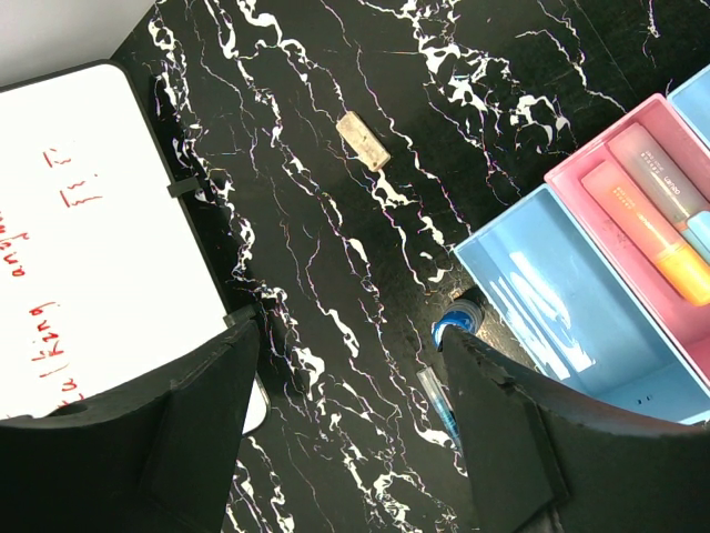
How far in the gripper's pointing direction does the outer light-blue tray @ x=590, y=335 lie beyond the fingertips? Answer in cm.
9.8 cm.
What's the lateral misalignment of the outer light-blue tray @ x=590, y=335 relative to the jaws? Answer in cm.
Right: 18.4 cm.
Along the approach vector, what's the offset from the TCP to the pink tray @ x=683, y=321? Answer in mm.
93 mm.
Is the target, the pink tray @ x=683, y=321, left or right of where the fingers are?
Right.
